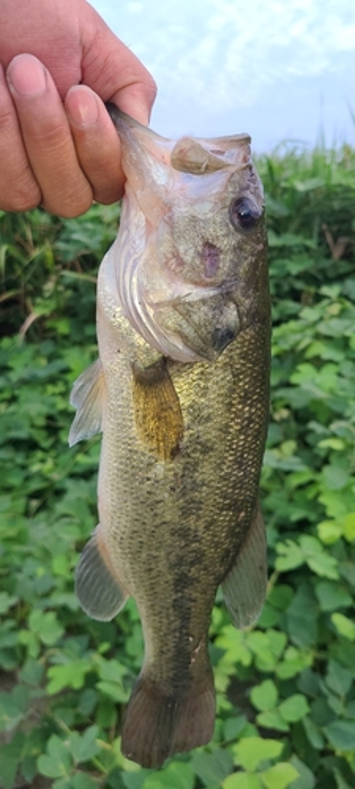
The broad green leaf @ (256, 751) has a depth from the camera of 41.9 inches.
